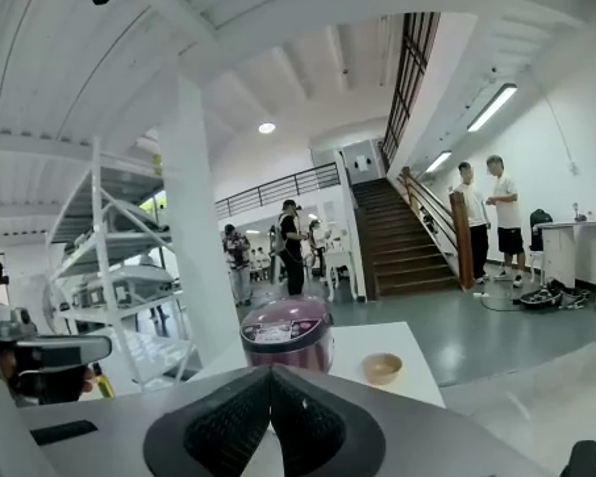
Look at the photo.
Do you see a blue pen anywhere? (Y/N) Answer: N.
is the spot at pixel (113, 255) nearer to camera compared to the spot at pixel (130, 235)
(Y/N) Answer: N.
Between the spot at pixel (174, 216) and the spot at pixel (325, 154), which is at greater depth? Answer: The spot at pixel (325, 154).
For this image, determine the depth of the rice cooker. Answer: 1.4 feet.
